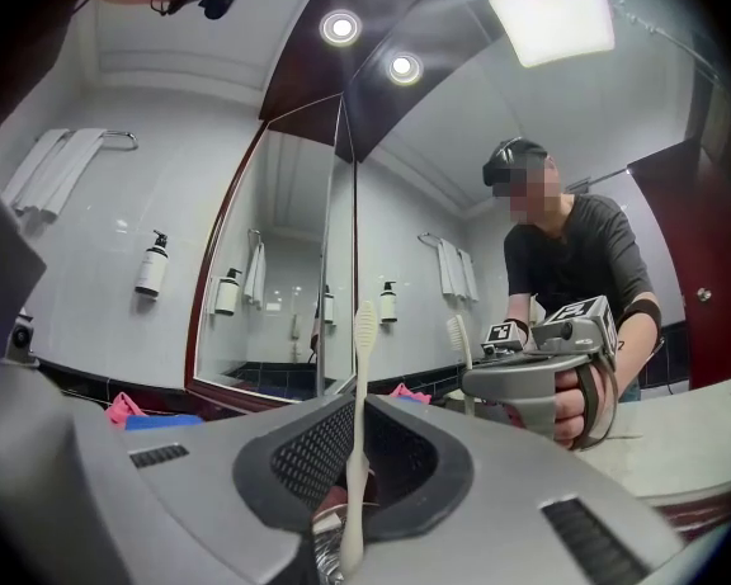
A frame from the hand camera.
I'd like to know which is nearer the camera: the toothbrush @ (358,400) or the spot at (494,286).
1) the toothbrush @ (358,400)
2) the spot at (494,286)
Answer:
1)
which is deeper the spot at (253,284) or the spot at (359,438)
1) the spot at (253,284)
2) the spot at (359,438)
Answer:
1)
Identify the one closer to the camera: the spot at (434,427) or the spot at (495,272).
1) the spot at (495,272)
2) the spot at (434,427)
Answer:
2)
